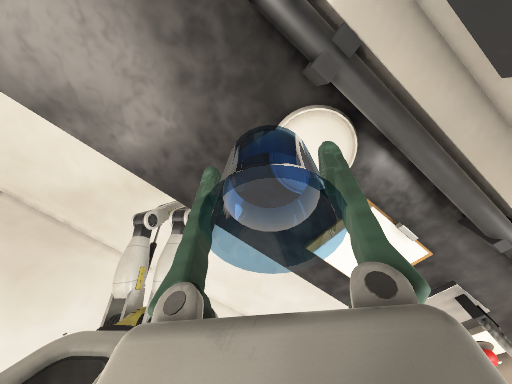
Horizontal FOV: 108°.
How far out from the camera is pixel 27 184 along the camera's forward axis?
1523mm

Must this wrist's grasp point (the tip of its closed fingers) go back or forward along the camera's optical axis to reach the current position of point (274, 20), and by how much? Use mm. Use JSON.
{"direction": "forward", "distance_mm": 72}

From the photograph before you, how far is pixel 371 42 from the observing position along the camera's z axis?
0.796 feet

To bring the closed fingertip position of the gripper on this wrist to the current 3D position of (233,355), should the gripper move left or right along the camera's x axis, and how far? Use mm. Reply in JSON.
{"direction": "left", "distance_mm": 18}

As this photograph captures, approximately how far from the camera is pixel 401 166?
39.3cm

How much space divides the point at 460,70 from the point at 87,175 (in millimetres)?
1981

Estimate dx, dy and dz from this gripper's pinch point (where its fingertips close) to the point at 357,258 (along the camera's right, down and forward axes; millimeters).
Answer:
(36, 52, -86)

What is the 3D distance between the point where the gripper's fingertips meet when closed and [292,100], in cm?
23.9

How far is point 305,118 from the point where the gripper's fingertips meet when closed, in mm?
234

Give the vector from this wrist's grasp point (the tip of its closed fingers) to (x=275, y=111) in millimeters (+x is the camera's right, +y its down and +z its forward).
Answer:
(26, -136, 187)

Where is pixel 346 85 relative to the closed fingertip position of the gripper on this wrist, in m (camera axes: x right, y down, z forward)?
(0.119, -0.135, 0.095)

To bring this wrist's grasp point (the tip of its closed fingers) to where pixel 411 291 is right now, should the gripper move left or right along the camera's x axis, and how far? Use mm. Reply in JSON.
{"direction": "right", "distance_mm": 36}

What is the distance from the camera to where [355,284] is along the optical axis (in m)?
0.06

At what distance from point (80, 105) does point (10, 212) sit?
2018mm

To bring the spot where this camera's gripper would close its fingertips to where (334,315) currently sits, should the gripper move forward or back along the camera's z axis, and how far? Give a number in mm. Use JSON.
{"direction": "back", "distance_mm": 125}

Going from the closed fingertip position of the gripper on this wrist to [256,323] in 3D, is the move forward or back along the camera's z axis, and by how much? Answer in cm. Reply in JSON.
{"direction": "back", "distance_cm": 12.2}

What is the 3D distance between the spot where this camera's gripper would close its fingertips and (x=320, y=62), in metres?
0.19

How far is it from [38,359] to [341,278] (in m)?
0.89

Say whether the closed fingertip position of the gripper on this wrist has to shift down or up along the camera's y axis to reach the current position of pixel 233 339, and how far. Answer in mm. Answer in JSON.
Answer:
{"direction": "down", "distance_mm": 60}

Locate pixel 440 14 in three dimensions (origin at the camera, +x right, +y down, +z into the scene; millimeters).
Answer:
(211, -203, 213)
